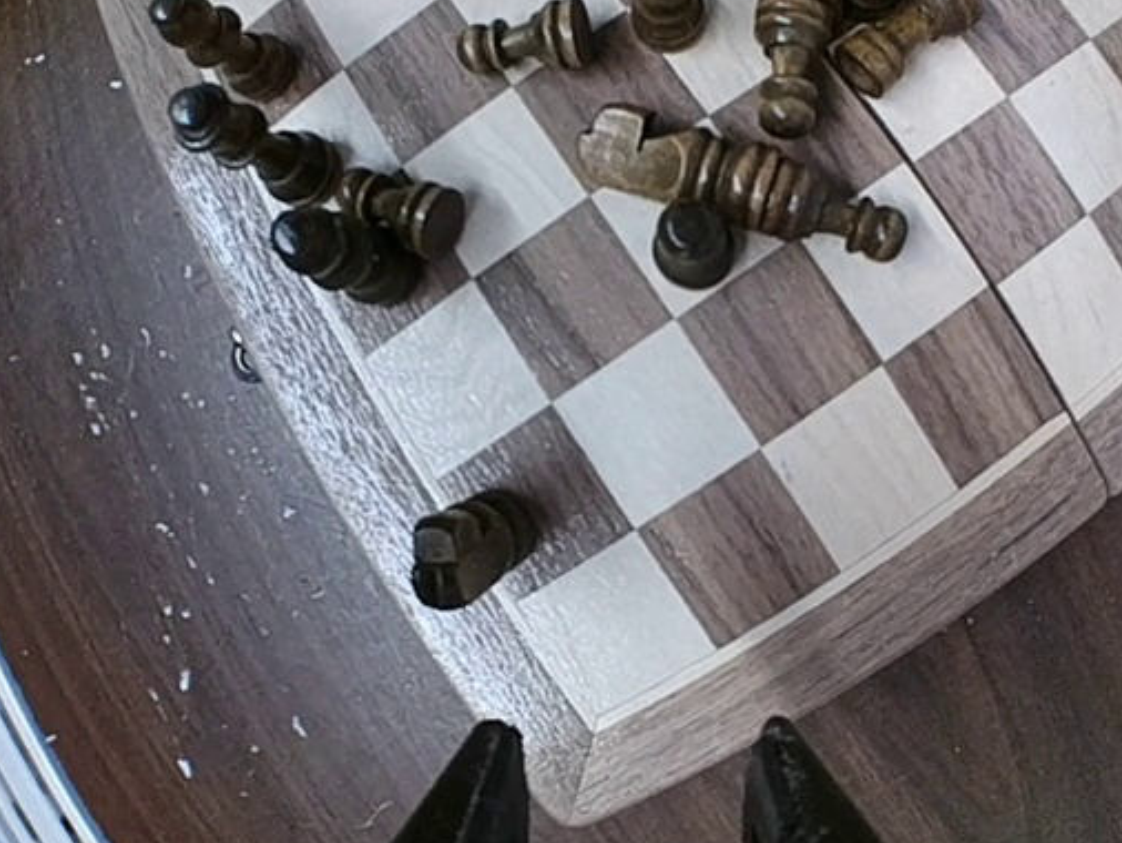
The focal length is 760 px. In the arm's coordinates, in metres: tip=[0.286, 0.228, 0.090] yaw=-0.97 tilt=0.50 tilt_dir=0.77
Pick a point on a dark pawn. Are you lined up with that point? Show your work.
Dark pawn: at (258, 65)
Spot straight below the gripper: (657, 637)
Gap right in the image ~ -0.087 m
Gap up in the image ~ 0.125 m
Image right, in the arm's axes = (cos(yaw), sin(yaw)) = (cos(-0.97), sin(-0.97)) = (0.565, -0.825)
Image up, in the arm's axes = (-sin(yaw), cos(yaw)) = (0.825, 0.565)
Move = gap right * image right + gap up * image up = -0.087 * (0.565, -0.825) + 0.125 * (0.825, 0.565) = (0.054, 0.142) m
Target = tip + move = (0.286, 0.228) + (0.054, 0.142) = (0.340, 0.370) m
Length of the move = sqrt(0.054**2 + 0.142**2) = 0.152 m
Lined up (within 0.02 m)? 0.152 >= 0.02, so no
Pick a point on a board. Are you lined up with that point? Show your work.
Board: at (783, 466)
Spot straight below the gripper: (657, 637)
Gap right in the image ~ 0.026 m
Gap up in the image ~ 0.034 m
Image right, in the arm's axes = (cos(yaw), sin(yaw)) = (cos(-0.97), sin(-0.97)) = (0.565, -0.825)
Image up, in the arm's axes = (-sin(yaw), cos(yaw)) = (0.825, 0.565)
Move = gap right * image right + gap up * image up = 0.026 * (0.565, -0.825) + 0.034 * (0.825, 0.565) = (0.043, -0.002) m
Target = tip + move = (0.286, 0.228) + (0.043, -0.002) = (0.329, 0.226) m
Length of the move = sqrt(0.043**2 + (-0.002)**2) = 0.043 m
Lined up (within 0.02 m)? 0.043 >= 0.02, so no
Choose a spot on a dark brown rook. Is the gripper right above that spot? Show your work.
Dark brown rook: at (943, 5)
Spot straight below the gripper: (657, 637)
Gap right in the image ~ 0.062 m
Gap up in the image ~ 0.124 m
Image right, in the arm's axes = (cos(yaw), sin(yaw)) = (cos(-0.97), sin(-0.97)) = (0.565, -0.825)
Image up, in the arm's axes = (-sin(yaw), cos(yaw)) = (0.825, 0.565)
Move = gap right * image right + gap up * image up = 0.062 * (0.565, -0.825) + 0.124 * (0.825, 0.565) = (0.137, 0.019) m
Target = tip + move = (0.286, 0.228) + (0.137, 0.019) = (0.423, 0.247) m
Length of the move = sqrt(0.137**2 + 0.019**2) = 0.138 m
Lined up (within 0.02 m)? 0.138 >= 0.02, so no
